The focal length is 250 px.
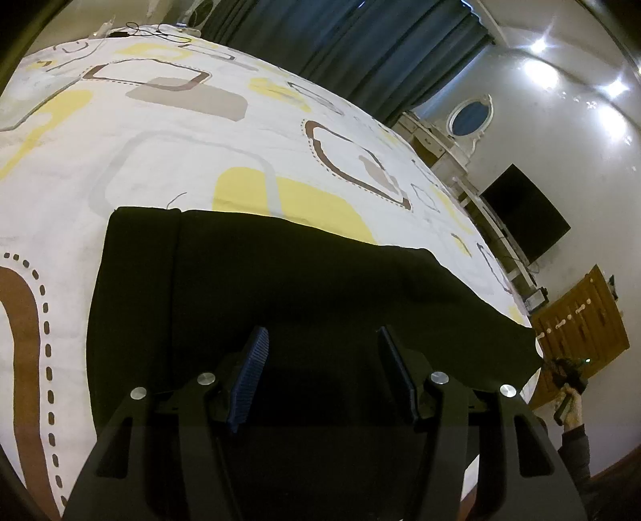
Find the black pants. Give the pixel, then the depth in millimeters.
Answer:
[281, 289], 140 millimeters

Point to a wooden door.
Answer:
(581, 321)

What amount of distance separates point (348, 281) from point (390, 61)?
3304mm

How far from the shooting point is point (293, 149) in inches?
12.82

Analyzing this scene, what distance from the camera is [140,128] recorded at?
16.8 centimetres

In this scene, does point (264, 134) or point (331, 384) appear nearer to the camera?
point (331, 384)

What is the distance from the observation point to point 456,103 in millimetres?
2370

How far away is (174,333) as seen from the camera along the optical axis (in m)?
0.095

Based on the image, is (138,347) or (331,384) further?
(331,384)

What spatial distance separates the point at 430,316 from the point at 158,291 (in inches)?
8.42

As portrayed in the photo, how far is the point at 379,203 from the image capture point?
0.381 m

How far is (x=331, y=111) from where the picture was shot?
73.0 centimetres

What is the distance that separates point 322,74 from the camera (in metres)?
2.213

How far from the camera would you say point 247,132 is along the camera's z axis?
28.3 cm

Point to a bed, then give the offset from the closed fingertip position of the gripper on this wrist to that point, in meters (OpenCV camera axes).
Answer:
(168, 132), offset (-0.161, -0.176, 0.060)

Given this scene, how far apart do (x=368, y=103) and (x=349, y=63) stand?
2.060 ft

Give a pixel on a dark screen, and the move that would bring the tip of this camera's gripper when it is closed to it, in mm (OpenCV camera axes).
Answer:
(525, 219), offset (1705, -440, 1377)

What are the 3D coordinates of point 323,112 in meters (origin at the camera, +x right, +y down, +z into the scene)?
(0.003, -0.471, 0.640)

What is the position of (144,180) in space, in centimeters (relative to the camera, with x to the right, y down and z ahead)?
(-13.7, -6.7, 14.2)

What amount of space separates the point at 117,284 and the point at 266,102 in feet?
1.557

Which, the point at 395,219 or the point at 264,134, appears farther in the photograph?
the point at 395,219

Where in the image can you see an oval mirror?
[470, 119]
